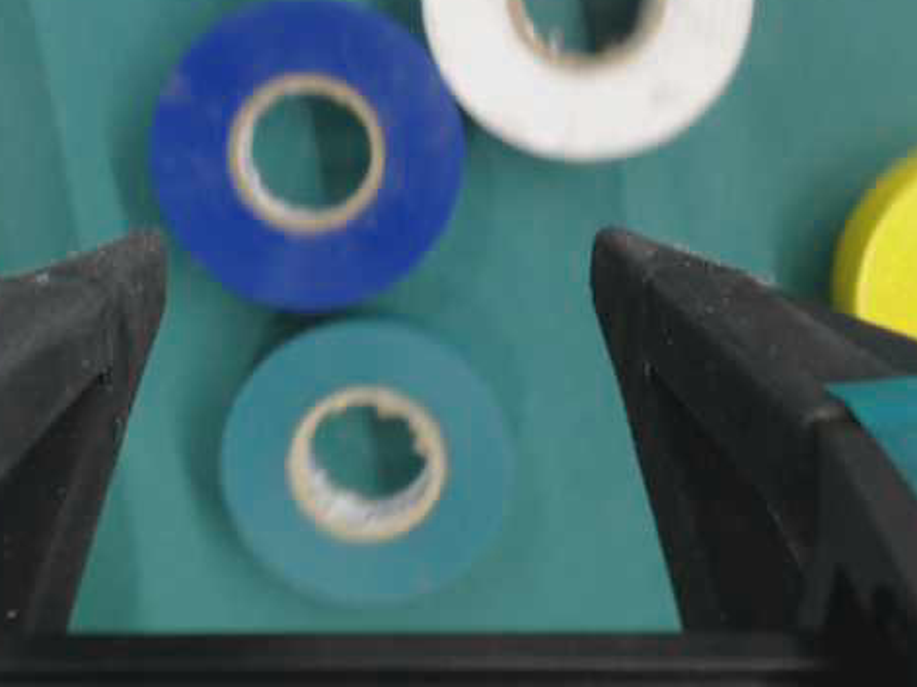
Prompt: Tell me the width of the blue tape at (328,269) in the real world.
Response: 7 centimeters

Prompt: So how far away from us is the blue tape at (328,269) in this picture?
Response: 30 centimeters

